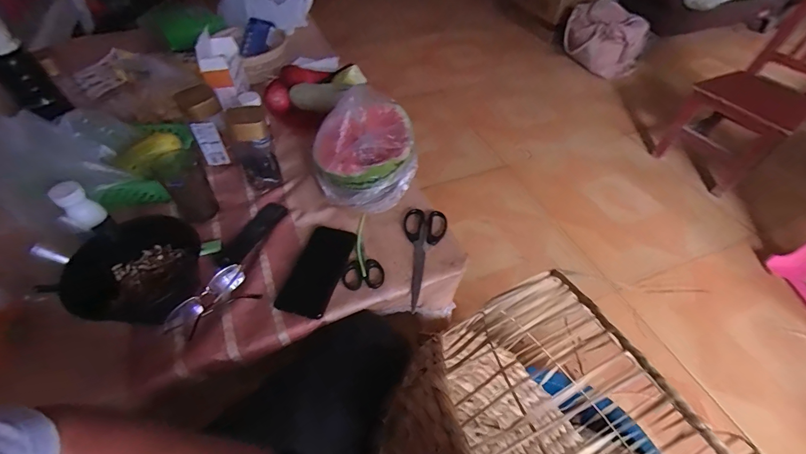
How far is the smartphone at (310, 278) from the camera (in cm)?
59.8
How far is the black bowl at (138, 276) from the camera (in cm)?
54.5
